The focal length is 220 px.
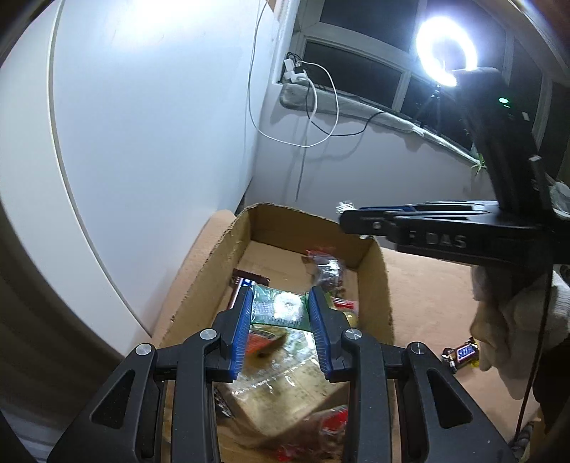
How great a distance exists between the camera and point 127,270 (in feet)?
0.472

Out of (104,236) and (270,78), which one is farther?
(270,78)

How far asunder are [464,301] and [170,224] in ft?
1.549

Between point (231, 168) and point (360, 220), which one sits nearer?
point (360, 220)

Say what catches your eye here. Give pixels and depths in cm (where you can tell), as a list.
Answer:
- open cardboard box (374, 281): 22.7 cm
- ring light (445, 50)

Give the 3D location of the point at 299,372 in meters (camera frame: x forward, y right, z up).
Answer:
(0.147, 0.014, -0.105)

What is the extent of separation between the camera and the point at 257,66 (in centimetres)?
35.8

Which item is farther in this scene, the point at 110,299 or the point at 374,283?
the point at 374,283

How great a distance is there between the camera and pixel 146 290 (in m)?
0.178

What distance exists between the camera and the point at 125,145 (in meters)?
0.109

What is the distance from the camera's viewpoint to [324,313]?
91mm

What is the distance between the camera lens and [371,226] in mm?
142

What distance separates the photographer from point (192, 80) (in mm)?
163

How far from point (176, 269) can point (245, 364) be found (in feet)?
0.506

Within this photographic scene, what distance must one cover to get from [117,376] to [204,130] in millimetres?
266

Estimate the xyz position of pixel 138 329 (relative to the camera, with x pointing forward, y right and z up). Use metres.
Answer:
(0.155, -0.129, -0.084)

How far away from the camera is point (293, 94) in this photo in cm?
53.6

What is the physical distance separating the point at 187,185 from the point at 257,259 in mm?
125
